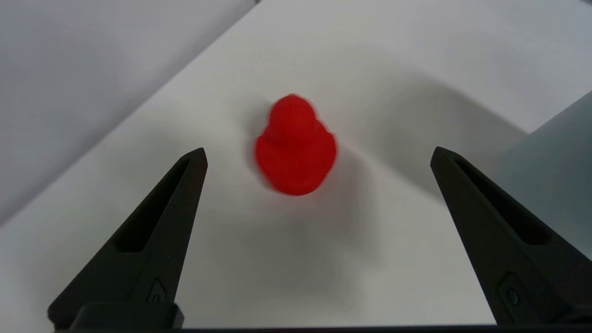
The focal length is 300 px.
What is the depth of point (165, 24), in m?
0.19
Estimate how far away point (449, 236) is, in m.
0.17
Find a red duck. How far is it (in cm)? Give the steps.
Pixel: (296, 150)
Opposite edges: (268, 116), (320, 185)
Size in the image = sqrt((320 - 268)^2 + (185 - 116)^2) = 86 px
True size ≈ 4.7 cm
Distance from the camera = focal length * true size / size in the image = 300 * 4.7 / 86 = 16.4 cm
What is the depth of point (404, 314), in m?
0.15
